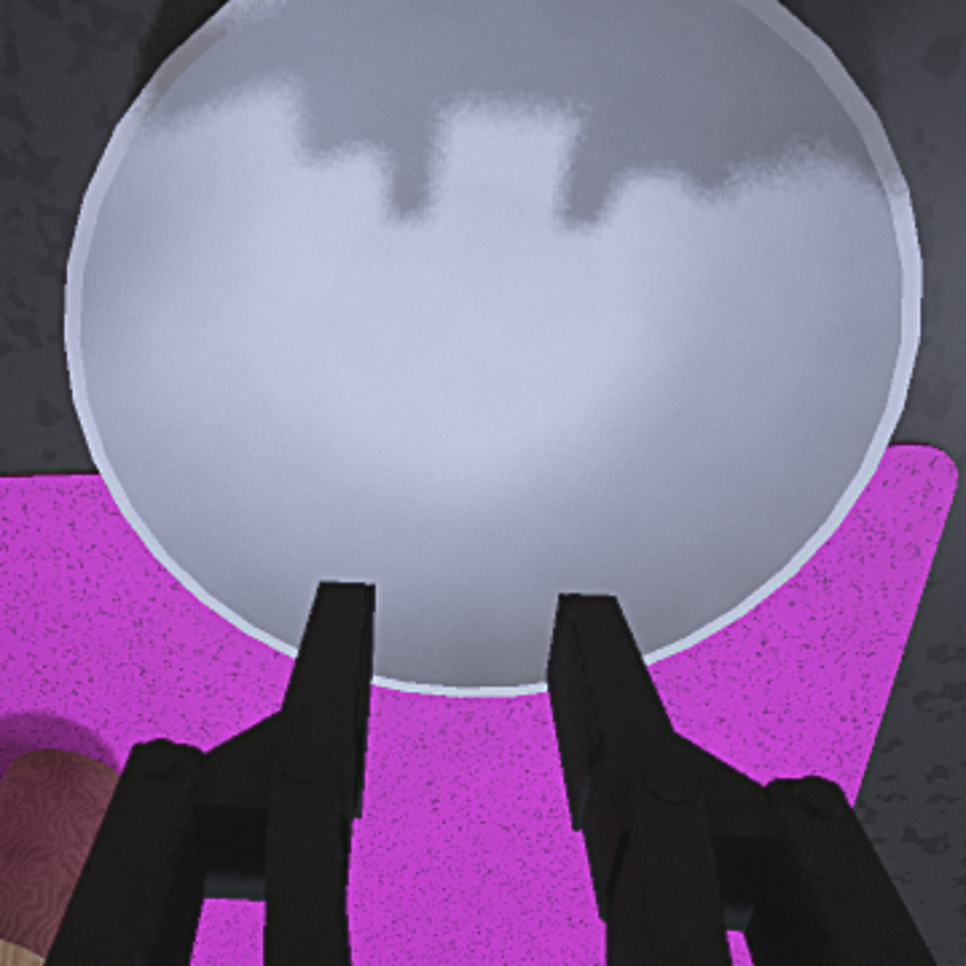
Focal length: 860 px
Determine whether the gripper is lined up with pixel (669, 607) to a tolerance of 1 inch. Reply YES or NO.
NO
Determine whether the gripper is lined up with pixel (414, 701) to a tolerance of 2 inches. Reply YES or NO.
NO
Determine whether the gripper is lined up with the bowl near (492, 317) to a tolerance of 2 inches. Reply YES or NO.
YES
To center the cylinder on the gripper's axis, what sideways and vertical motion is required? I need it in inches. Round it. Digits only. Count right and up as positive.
-5, -6
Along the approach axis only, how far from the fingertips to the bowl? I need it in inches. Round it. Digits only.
4
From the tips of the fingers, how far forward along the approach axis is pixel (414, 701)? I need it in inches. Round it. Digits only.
4
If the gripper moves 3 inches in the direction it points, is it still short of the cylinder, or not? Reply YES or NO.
NO
